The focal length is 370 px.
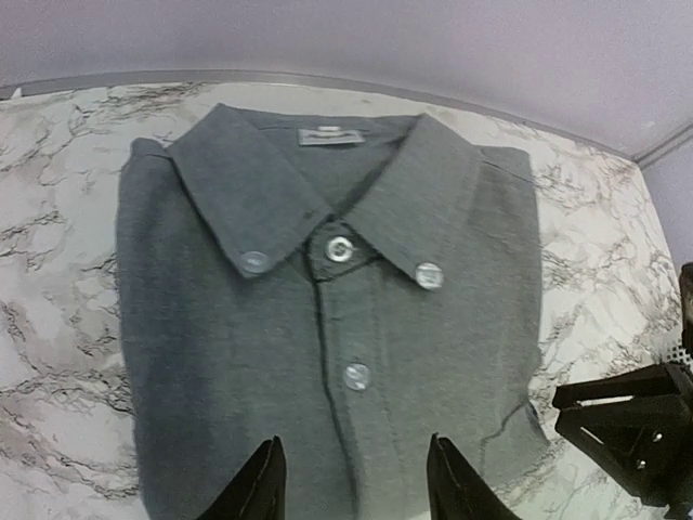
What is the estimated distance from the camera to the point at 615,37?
32.8 cm

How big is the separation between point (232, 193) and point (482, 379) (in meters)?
0.155

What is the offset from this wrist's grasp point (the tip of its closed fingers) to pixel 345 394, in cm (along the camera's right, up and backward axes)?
(-0.4, -0.2, -6.0)

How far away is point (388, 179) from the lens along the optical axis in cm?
16.9

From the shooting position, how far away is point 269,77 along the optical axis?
14.62 inches

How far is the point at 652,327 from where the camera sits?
1.461 feet

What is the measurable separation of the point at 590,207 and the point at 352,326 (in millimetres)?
494

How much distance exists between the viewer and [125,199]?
0.544 ft

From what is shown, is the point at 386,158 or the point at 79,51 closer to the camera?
the point at 386,158

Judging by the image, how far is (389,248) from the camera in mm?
164

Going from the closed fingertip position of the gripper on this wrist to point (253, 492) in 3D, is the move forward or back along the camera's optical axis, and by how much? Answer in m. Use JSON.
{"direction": "back", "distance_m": 0.027}

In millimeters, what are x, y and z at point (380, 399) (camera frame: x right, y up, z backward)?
(12, -59, -156)

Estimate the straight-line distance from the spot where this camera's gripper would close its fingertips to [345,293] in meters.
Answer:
0.081

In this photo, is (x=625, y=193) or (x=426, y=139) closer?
(x=426, y=139)

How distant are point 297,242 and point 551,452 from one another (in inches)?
14.23

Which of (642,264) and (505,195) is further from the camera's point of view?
(642,264)

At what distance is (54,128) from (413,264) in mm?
385

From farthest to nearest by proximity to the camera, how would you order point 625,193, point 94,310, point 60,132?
point 625,193, point 60,132, point 94,310

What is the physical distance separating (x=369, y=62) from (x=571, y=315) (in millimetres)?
389

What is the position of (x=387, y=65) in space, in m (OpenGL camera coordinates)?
(0.041, 0.242, -0.393)

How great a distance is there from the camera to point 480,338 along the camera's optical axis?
0.182 m

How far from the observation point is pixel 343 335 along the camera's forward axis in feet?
0.518

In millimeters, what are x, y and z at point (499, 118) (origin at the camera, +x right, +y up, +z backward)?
(209, 212, -465)

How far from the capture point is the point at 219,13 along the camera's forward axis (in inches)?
11.46

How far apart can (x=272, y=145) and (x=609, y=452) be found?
0.852 ft

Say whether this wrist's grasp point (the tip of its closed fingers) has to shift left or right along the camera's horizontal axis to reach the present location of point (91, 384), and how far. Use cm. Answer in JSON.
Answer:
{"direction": "left", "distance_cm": 20.7}

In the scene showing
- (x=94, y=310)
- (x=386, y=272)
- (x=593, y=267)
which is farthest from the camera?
(x=593, y=267)
